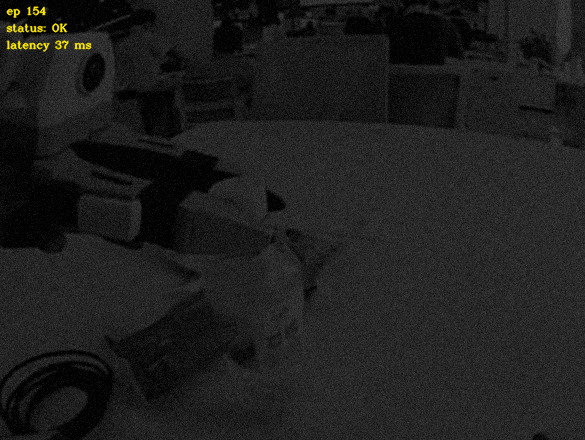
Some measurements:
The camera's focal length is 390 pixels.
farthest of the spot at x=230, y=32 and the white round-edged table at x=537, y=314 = spot at x=230, y=32
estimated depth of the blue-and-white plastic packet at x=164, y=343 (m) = 0.3
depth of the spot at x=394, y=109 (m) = 1.4
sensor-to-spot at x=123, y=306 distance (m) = 0.4
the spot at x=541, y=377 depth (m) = 0.3
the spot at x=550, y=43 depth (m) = 2.8
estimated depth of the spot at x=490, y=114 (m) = 2.9
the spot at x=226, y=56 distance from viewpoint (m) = 2.9
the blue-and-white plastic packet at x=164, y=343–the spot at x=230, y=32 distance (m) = 3.0
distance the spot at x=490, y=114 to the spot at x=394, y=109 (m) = 2.0
